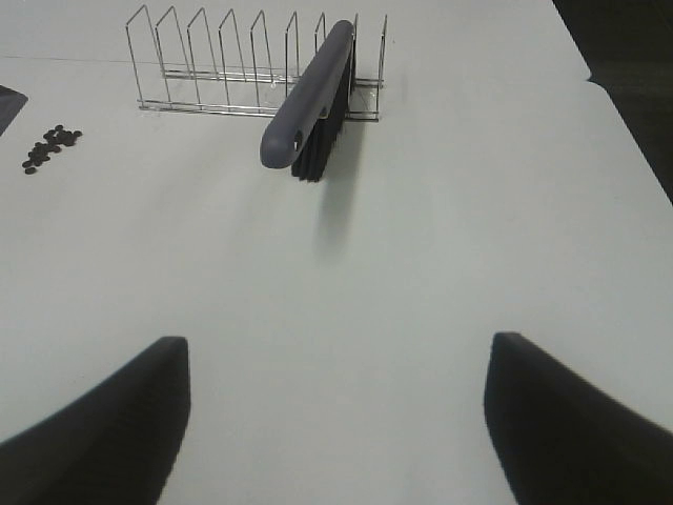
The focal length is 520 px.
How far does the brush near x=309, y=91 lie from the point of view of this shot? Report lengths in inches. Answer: 17.5 in
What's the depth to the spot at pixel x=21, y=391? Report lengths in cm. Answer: 38.8 cm
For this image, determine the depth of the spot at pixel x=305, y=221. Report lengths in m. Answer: 0.517 m
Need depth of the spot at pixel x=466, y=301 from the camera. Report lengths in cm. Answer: 45.0 cm
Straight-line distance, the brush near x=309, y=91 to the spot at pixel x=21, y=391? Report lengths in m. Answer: 0.319 m
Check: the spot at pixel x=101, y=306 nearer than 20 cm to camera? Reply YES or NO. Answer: NO
